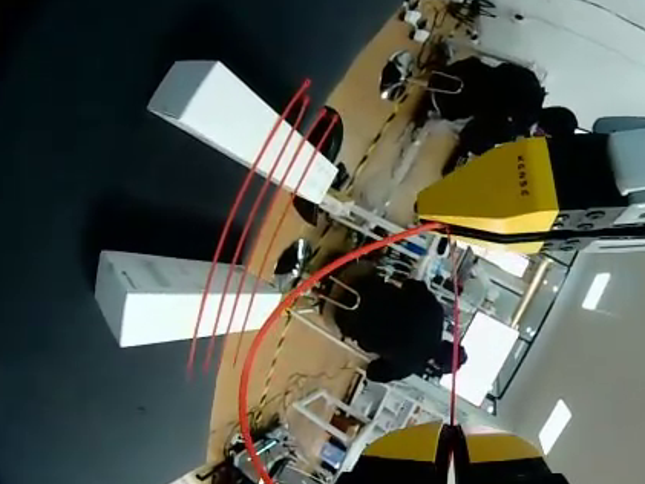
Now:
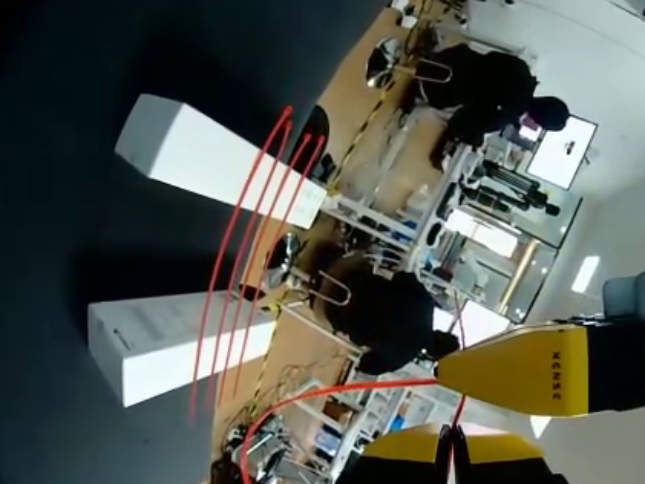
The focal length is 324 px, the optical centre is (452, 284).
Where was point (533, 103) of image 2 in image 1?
[543, 114]
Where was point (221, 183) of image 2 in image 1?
[242, 138]
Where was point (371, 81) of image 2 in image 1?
[385, 94]
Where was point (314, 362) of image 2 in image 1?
[323, 372]
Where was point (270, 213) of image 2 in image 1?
[282, 181]
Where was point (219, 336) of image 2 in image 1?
[224, 295]
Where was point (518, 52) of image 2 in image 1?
[528, 65]
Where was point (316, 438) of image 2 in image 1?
[322, 451]
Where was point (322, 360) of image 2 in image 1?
[330, 371]
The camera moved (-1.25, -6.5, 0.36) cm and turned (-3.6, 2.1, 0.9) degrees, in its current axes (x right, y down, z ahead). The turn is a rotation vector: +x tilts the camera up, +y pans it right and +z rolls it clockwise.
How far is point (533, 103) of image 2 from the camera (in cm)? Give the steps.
Same point in image 1: (543, 114)
Lens distortion: too large to triangulate
Estimated depth: about 161.1 cm
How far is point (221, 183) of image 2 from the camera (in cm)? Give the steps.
Same point in image 1: (242, 138)
Lens distortion: too large to triangulate
Estimated depth: about 22.8 cm
